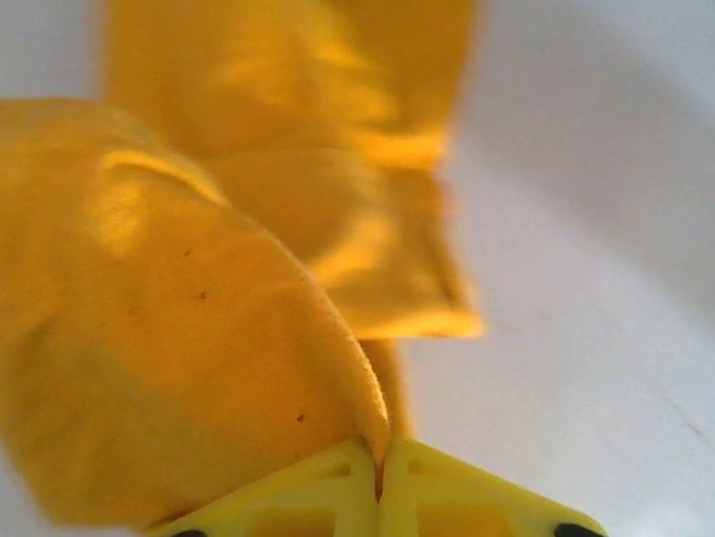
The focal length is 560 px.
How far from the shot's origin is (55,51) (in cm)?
35.9

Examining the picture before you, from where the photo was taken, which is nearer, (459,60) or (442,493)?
(442,493)

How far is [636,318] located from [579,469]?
97 millimetres

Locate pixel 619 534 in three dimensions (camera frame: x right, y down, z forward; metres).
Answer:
(0.142, 0.144, 0.298)

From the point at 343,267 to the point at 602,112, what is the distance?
22.0cm

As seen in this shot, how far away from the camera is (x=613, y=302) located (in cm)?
33.4

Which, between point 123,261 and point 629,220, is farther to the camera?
point 629,220

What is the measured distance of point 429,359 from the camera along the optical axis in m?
0.318

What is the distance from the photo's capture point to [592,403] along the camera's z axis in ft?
1.039

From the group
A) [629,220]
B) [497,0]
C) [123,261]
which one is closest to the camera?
[123,261]

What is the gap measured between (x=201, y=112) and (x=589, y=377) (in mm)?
268

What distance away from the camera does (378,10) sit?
0.350 m

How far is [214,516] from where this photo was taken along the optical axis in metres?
0.068

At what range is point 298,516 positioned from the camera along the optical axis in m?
0.072

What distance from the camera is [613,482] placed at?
1.001ft

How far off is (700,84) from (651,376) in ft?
0.700

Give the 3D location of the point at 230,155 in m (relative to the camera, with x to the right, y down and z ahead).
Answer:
(-0.070, -0.062, 0.305)

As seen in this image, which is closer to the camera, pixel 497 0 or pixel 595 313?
pixel 595 313

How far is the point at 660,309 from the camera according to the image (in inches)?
13.17

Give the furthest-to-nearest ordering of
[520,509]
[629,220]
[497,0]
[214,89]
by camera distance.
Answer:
[497,0] → [629,220] → [214,89] → [520,509]

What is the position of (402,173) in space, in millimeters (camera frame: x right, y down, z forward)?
(27, -57, 333)

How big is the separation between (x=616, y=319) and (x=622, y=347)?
1.7cm

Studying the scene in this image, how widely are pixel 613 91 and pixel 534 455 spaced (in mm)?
249
